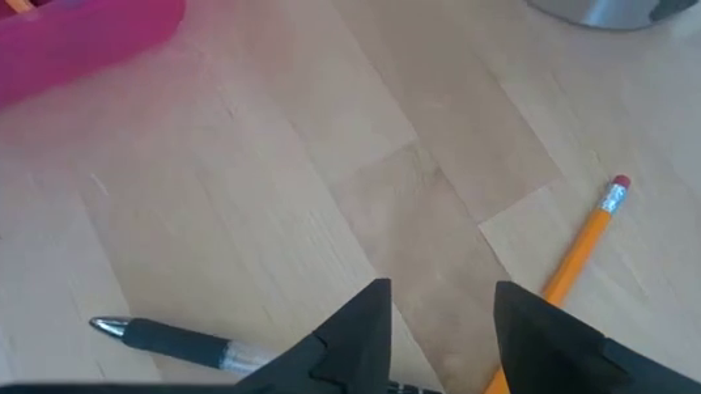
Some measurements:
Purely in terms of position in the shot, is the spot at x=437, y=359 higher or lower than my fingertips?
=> In the shot, the spot at x=437, y=359 appears lower than the fingertips.
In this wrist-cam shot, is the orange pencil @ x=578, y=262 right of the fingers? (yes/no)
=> Yes.
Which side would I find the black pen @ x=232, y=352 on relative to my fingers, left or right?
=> That's left.
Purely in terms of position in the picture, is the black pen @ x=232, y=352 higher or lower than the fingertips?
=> The black pen @ x=232, y=352 is lower in the picture.
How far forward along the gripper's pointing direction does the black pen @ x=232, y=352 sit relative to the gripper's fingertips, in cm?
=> 3.7 cm in the pointing direction.
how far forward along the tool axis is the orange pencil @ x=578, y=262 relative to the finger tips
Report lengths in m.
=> 0.065 m ahead.
